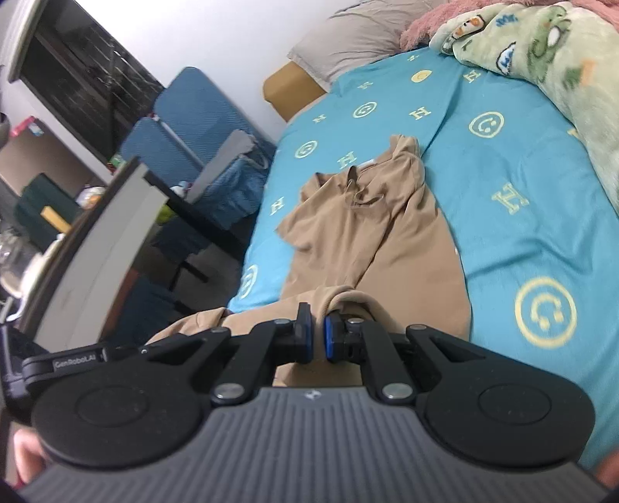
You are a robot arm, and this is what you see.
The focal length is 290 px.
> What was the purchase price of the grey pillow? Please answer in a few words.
Cannot be determined from the photo.
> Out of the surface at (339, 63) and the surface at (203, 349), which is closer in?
Going with the surface at (203, 349).
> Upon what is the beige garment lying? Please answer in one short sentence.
The beige garment is lying on the bed.
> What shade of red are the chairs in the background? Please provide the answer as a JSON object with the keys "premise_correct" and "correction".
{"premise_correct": false, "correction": "The chairs in the background are blue, not red."}
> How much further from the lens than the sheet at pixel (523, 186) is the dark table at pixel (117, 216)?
About 381 millimeters.
